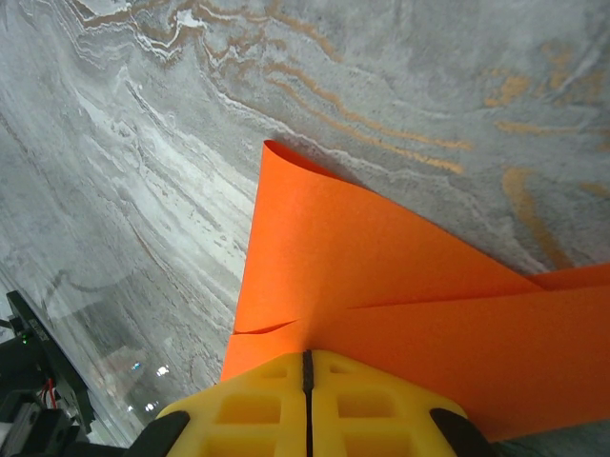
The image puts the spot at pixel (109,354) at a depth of two hundred thirty-five millimetres.
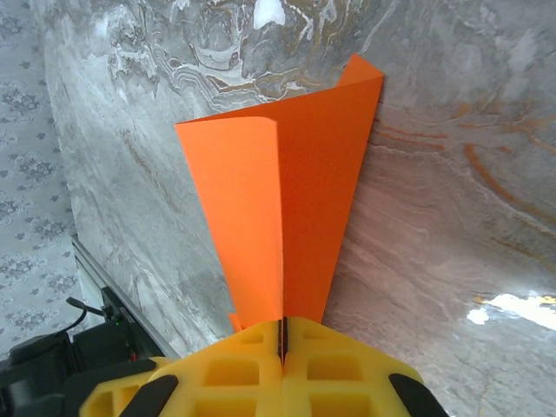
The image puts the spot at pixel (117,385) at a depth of one hundred fifty-one millimetres.
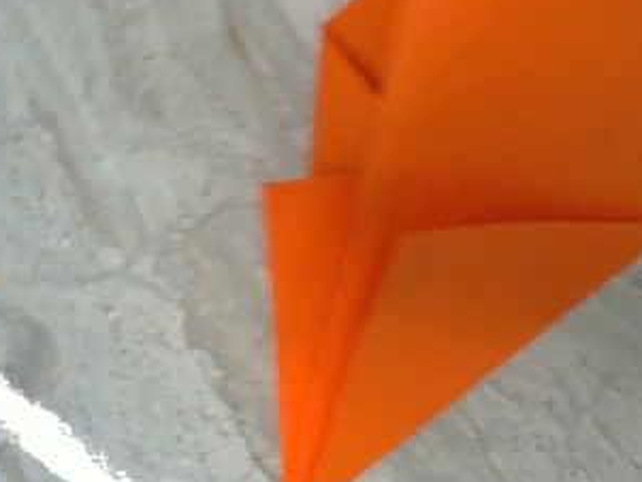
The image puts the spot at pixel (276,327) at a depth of two hundred ten millimetres.
